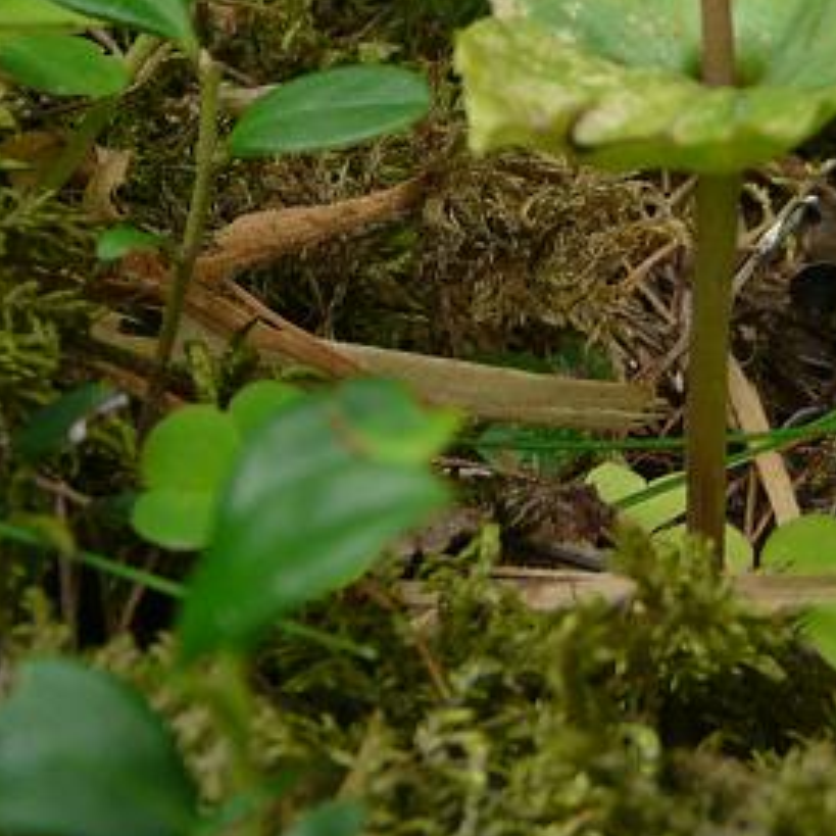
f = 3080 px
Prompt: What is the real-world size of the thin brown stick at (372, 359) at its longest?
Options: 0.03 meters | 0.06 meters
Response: 0.06 meters

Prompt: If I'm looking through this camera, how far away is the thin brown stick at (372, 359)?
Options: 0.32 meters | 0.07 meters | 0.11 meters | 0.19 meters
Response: 0.32 meters

